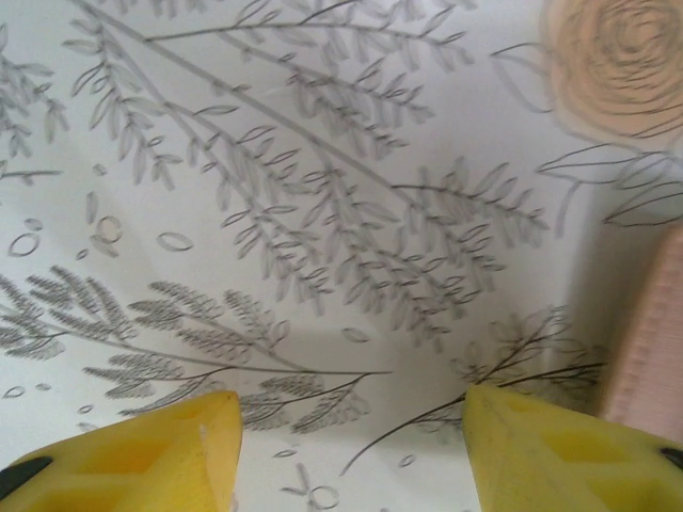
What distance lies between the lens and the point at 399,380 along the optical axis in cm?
9.7

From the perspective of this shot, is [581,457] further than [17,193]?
No

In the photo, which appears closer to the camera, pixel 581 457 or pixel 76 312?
pixel 581 457

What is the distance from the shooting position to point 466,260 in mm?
90

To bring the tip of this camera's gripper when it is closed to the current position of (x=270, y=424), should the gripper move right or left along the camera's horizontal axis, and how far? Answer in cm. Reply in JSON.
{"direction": "left", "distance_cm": 2.0}

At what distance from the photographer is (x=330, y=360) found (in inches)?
3.85

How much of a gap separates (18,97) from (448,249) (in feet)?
0.343

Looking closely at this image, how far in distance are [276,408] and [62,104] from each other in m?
0.087

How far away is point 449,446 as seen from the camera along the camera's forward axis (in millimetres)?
98

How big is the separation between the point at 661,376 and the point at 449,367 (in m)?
0.044

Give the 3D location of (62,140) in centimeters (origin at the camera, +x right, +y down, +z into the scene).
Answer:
(-6.6, -2.7, 9.6)

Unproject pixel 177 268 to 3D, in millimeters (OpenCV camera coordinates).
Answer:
(-40, 3, 98)

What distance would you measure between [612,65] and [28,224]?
135mm

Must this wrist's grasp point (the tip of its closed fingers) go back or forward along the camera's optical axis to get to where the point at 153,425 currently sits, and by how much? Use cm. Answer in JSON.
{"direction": "back", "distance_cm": 1.9}

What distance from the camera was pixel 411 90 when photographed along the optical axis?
8.6cm

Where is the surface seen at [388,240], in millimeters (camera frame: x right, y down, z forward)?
(10, -4, 92)

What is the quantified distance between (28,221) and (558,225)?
12.3cm

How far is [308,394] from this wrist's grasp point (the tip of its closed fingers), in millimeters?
12

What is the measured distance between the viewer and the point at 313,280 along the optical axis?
9.5 centimetres

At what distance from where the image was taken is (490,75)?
0.274 ft

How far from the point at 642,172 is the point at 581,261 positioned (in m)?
0.021

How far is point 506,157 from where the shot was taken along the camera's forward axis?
0.086 m

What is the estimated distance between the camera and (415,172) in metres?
0.088

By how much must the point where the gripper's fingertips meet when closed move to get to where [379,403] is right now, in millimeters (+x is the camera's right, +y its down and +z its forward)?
(6, 0, 5)
